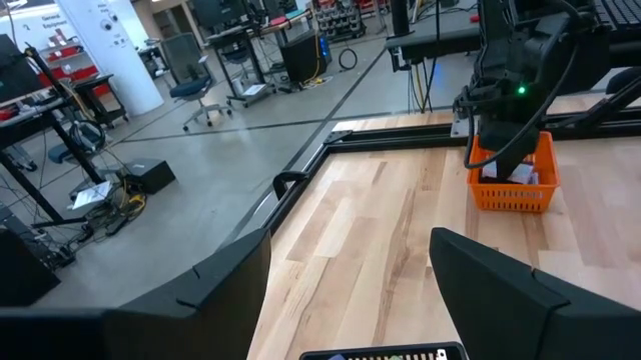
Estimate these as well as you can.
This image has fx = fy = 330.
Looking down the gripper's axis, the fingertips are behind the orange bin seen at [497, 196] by 33.4 centimeters.
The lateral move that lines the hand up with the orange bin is 23.9 centimeters to the right.
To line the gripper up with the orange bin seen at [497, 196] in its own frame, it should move 23.9 centimeters to the right and 12.1 centimeters down.
